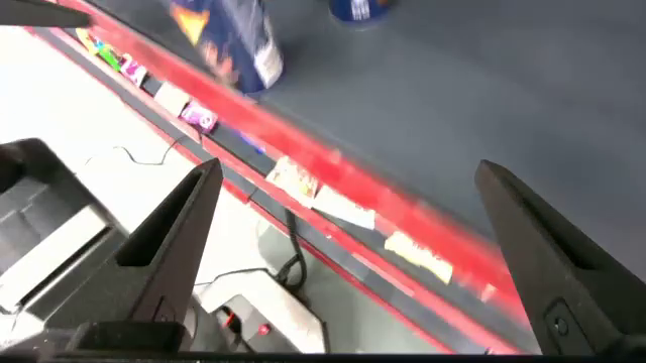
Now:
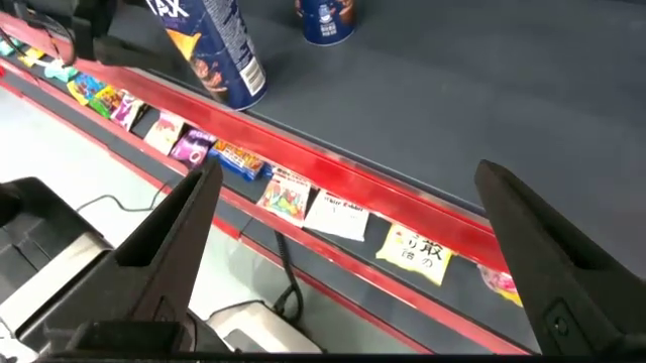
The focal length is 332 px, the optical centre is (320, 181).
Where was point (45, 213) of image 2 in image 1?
[49, 179]
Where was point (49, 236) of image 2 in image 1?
[53, 204]
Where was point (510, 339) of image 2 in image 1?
[511, 342]
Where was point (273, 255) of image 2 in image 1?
[280, 223]
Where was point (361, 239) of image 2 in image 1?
[371, 227]
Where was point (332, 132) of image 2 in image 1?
[353, 134]
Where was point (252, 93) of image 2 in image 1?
[266, 78]
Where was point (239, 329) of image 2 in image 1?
[242, 295]
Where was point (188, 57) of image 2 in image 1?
[196, 38]
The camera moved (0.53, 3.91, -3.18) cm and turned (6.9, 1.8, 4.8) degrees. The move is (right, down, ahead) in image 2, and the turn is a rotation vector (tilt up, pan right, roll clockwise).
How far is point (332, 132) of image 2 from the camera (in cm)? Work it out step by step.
Same point in image 1: (353, 134)
Lens distortion: small
Without the rotation = (353, 134) rotated by (-6.9, -1.8, -4.8) degrees = (340, 172)
Parallax in y = 172 - 132 = 40 px
Pixels from centre = 172 - 181 = -9 px
Depth = (focal length * move down - pixels from centre * move ahead) / parallax = (332 * 3.91 - (-9) * (-3.18)) / 40 = (1298.12 - 28.62) / 40 = 1269.5 / 40 = 31.7 cm
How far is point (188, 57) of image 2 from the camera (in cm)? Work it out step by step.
Same point in image 1: (196, 38)
Lens distortion: small
Without the rotation = (196, 38) rotated by (-6.9, -1.8, -4.8) degrees = (180, 93)
Parallax in y = 93 - 57 = 36 px
Pixels from centre = 93 - 181 = -88 px
Depth = (focal length * move down - pixels from centre * move ahead) / parallax = (332 * 3.91 - (-88) * (-3.18)) / 36 = (1298.12 - 279.84) / 36 = 1018.28 / 36 = 28.3 cm
